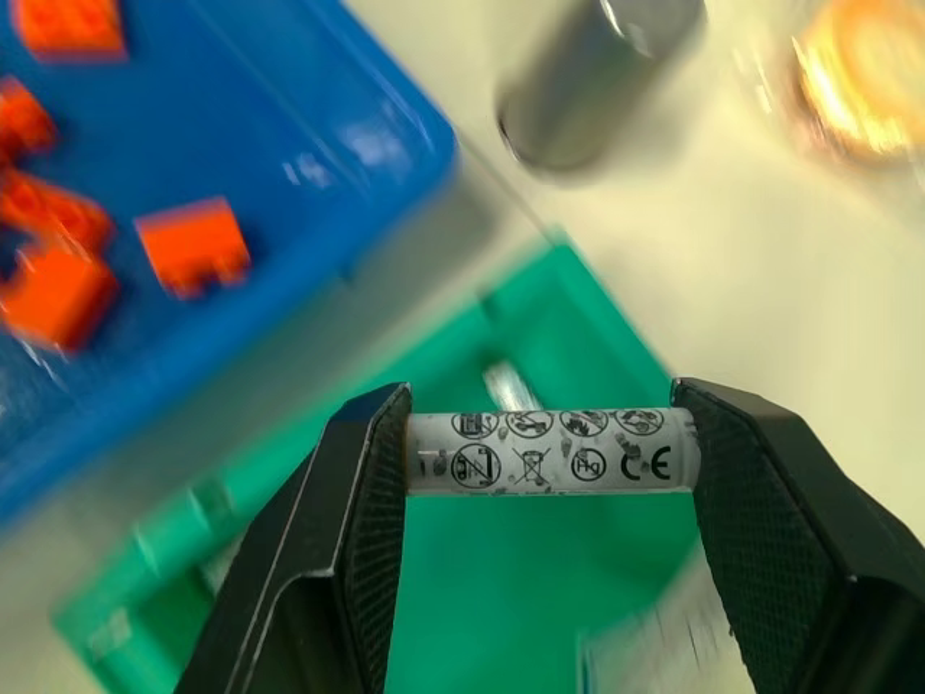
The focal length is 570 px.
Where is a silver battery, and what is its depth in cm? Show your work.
Location: (549, 448)
Opposite edges: (553, 411), (554, 493)
Size in pixels = √((554 - 553)² + (493 - 411)²) = 82 px
True size ≈ 1.3 cm
Distance from the camera = focal length · true size / size in pixels = 570 · 1.3 / 82 = 9.0 cm
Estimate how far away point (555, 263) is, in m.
0.181
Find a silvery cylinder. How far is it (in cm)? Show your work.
Location: (506, 386)
Opposite edges: (495, 402), (524, 381)
Size in pixels = √((524 - 495)² + (402 - 381)²) = 36 px
True size ≈ 1.4 cm
Distance from the camera = focal length · true size / size in pixels = 570 · 1.4 / 36 = 22.2 cm
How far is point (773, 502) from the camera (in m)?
0.066
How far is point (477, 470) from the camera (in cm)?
9.3
